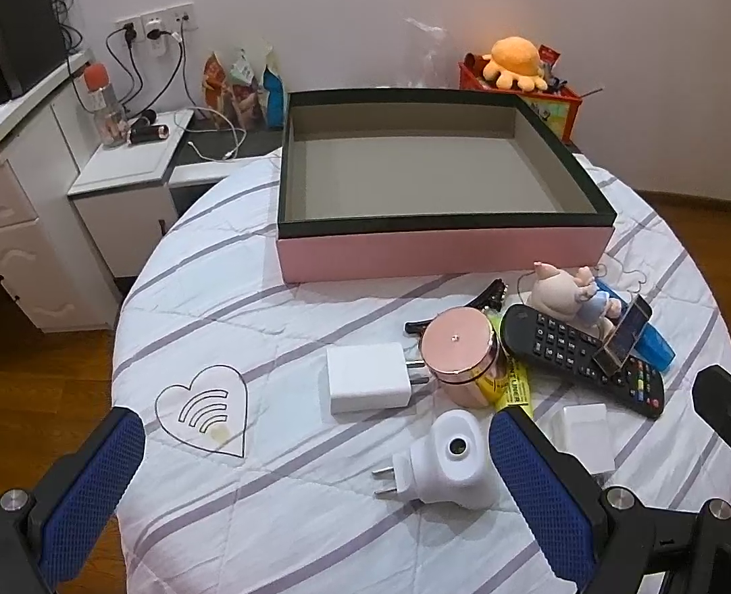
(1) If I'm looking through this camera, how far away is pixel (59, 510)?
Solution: 57 mm.
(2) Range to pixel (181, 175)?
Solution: 962 mm.
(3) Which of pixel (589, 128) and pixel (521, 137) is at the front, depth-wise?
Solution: Pixel (521, 137).
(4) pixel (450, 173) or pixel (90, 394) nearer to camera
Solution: Pixel (450, 173).
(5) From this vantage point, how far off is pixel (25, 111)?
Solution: 662 mm.
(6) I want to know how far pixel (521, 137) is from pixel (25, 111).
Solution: 1035 mm.
